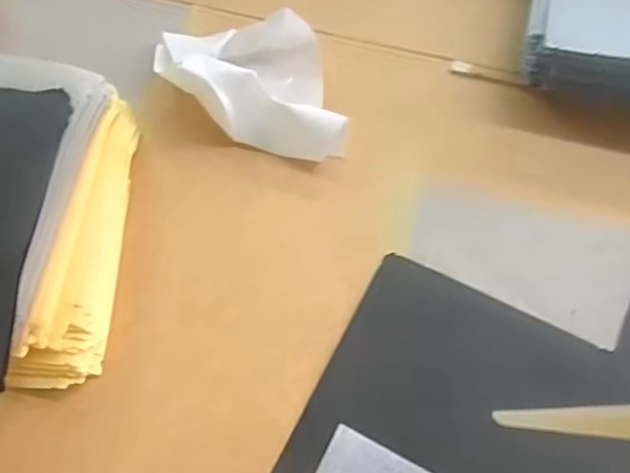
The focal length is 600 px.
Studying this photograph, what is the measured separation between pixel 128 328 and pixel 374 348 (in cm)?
12.6

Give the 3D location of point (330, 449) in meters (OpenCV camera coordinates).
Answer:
(0.007, 0.099, 0.278)

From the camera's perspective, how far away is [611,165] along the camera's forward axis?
0.370 m

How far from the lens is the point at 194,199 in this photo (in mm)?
339

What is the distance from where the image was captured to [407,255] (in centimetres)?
32.9

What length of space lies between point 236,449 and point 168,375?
4.9 centimetres

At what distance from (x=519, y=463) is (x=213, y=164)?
22.5 centimetres

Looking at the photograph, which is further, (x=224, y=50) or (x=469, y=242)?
(x=224, y=50)

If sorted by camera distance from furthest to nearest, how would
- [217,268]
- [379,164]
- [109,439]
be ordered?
[379,164]
[217,268]
[109,439]

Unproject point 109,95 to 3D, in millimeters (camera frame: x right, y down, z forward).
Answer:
(-115, -79, 325)

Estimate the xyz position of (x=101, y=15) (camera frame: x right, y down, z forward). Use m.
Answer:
(-0.167, -0.173, 0.454)

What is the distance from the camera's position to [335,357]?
0.988 feet

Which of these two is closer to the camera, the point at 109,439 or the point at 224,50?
the point at 109,439

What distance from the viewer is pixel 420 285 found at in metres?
0.321

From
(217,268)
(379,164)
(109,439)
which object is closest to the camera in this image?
(109,439)

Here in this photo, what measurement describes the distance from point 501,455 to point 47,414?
0.703 ft

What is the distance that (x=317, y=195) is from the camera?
34.5 centimetres

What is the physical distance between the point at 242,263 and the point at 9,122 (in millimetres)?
184

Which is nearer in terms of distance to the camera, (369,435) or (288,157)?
(369,435)

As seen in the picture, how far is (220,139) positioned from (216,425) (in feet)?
0.561

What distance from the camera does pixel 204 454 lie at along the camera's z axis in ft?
0.903

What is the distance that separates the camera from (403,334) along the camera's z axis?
31.1 cm

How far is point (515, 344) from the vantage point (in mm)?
310
